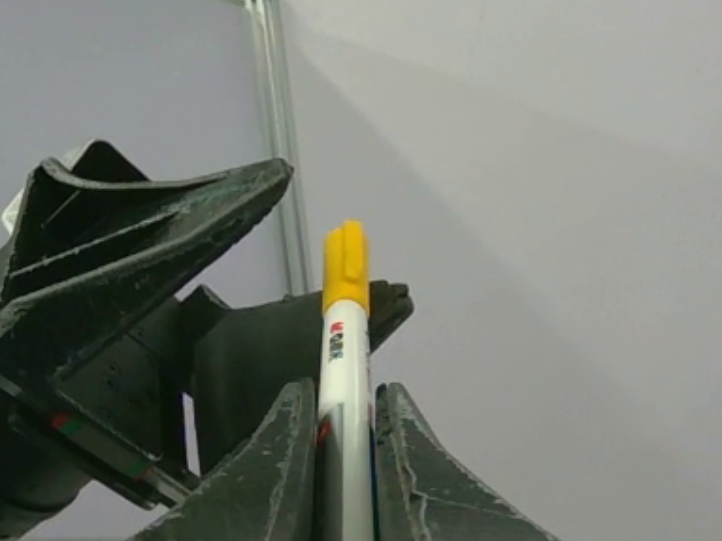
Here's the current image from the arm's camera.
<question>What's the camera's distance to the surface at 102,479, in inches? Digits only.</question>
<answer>8.8</answer>
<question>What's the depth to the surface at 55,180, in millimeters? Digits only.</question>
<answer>255</answer>
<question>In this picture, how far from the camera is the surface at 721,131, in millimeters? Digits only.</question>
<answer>734</answer>
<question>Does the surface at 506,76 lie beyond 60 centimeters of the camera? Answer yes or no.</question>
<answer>yes</answer>
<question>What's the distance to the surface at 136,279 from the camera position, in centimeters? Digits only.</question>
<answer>19.9</answer>
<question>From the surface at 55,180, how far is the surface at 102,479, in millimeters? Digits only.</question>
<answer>95</answer>
